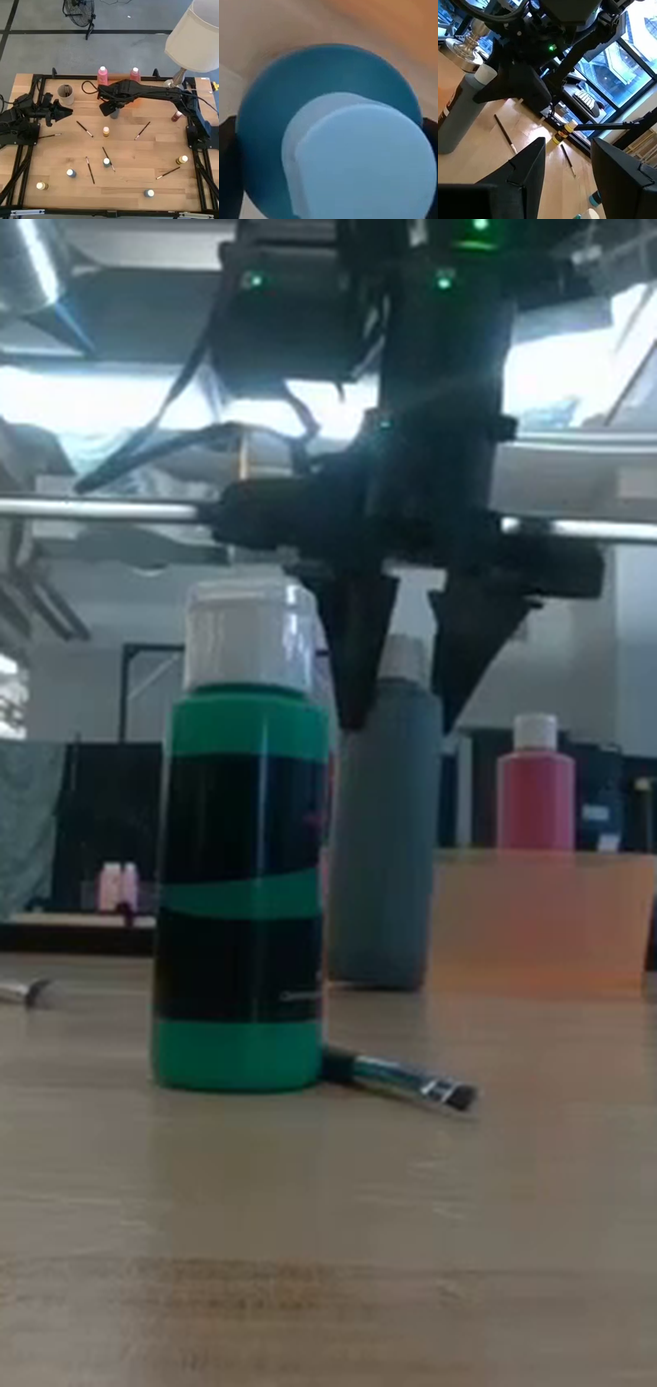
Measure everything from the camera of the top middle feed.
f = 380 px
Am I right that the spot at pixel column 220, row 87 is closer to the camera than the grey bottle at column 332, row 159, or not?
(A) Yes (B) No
B
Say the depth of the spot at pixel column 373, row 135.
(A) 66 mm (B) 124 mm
A
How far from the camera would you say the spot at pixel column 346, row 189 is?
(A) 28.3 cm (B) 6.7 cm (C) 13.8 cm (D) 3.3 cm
B
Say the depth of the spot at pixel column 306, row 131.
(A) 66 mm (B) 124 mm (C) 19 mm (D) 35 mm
A
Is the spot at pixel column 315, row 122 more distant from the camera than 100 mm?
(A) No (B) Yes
A
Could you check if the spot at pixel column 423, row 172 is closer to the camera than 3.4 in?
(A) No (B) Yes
B
